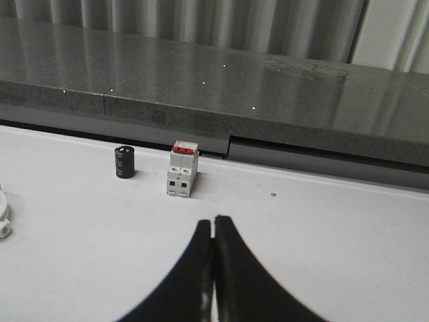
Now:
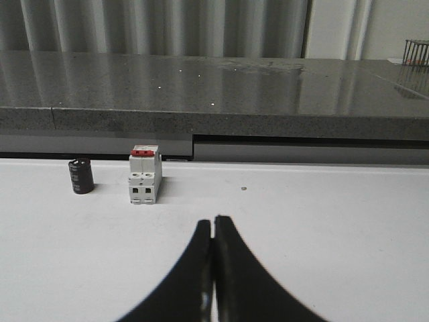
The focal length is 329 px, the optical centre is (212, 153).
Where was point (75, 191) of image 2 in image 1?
[117, 175]
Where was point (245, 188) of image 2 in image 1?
[275, 195]
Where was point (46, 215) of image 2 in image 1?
[91, 195]
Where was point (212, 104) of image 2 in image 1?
[253, 108]
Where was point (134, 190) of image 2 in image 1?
[171, 183]
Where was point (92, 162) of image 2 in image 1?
[135, 149]
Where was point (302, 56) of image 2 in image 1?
[349, 60]
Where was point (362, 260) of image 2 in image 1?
[380, 284]
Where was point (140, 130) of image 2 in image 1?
[182, 125]
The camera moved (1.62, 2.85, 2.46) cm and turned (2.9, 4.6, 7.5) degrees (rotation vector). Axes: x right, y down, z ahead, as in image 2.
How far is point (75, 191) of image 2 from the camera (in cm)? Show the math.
Match in image 1: (117, 175)
Lens distortion: small
Corrected for the turn = (117, 175) rotated by (-2.9, -4.6, -7.5) degrees = (92, 207)
Parallax in x = 92 - 75 = 17 px
Pixels from centre = 92 - 212 = -120 px
Depth = (focal length * move right - pixels from centre * move ahead) / parallax = (329 * 1.62 - (-120) * 2.46) / 17 = (532.98 - (-295.2)) / 17 = 828.18 / 17 = 48.7 cm
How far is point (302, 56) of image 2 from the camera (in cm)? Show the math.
Match in image 1: (349, 60)
Lens distortion: small
Corrected for the turn = (349, 60) rotated by (-2.9, -4.6, -7.5) degrees = (306, 65)
Parallax in y = 65 - 56 = 9 px, too small to triangulate
Depth ~ 109.5 cm
